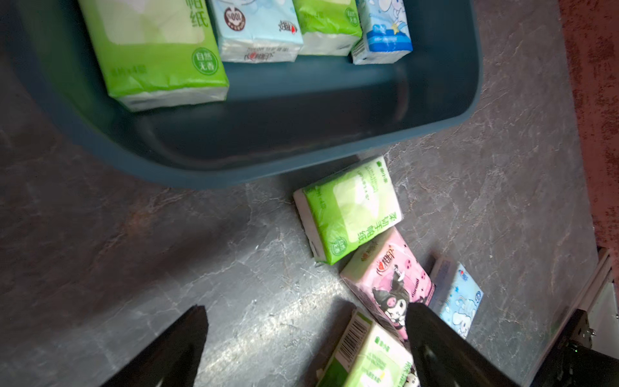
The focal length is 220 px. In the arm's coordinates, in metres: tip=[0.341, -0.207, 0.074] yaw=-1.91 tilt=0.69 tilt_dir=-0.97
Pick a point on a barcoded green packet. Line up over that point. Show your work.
Barcoded green packet: at (363, 352)
Where the gripper would land: (267, 275)
Gap right in the image ≈ 0.061 m
Gap up in the image ≈ -0.050 m
Image right, in the arm's axes = (cos(yaw), sin(yaw)) = (cos(-1.91), sin(-1.91)) = (-0.333, -0.943)
Image up, in the arm's axes = (-sin(yaw), cos(yaw)) = (0.943, -0.333)
Move = gap right · image right + gap up · image up = 0.061 · (-0.333, -0.943) + (-0.050) · (0.943, -0.333) = (-0.067, -0.041) m
New position = tip + move = (0.341, -0.207) + (-0.067, -0.041) = (0.274, -0.248) m
Length of the move = √((-0.067)² + (-0.041)²) = 0.079 m
Lined up before moving (within 0.02 m)? 0.079 ≥ 0.02, so no
